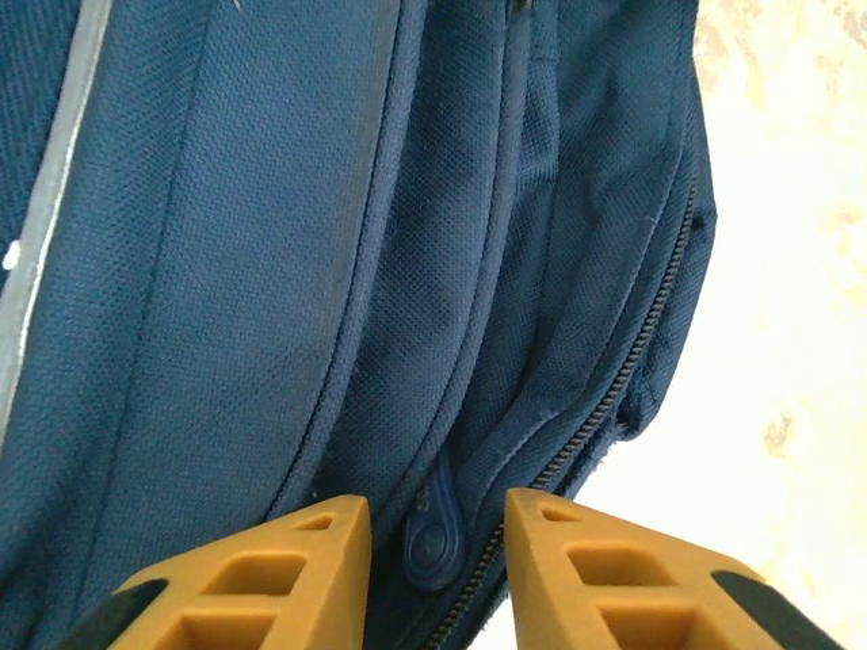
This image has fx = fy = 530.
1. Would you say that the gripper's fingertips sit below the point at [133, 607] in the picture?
No
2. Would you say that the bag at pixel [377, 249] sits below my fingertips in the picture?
No
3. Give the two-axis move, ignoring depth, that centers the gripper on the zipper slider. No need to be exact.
Right by 1 mm / down by 11 mm
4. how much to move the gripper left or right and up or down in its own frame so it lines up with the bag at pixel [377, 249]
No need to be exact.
Left by 11 mm / up by 40 mm
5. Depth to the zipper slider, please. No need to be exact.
Approx. 103 mm
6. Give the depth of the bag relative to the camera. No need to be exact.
Approx. 102 mm
